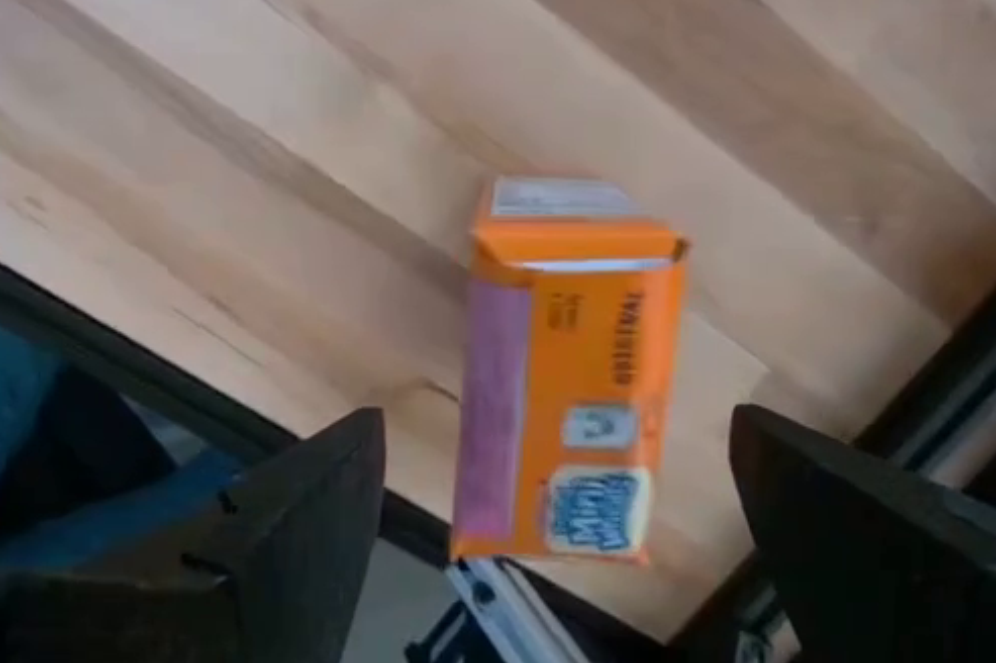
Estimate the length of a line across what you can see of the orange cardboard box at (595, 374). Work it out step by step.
Real span ≈ 4.0 cm
Opposite edges: (465, 365), (669, 380)
Span in the image = √((669 − 465)² + (380 − 365)²) = 205 px
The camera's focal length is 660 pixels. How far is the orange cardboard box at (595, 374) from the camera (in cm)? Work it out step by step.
Depth = focal length × real span / span in the image = 660 × 4.0 / 205 = 12.9 cm
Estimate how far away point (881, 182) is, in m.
0.238
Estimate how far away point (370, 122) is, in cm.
22.8
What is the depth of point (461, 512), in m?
0.137
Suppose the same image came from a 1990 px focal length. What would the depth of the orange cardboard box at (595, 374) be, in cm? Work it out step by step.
Depth = focal length × real span / span in the image = 1990 × 4.0 / 205 = 38.8 cm
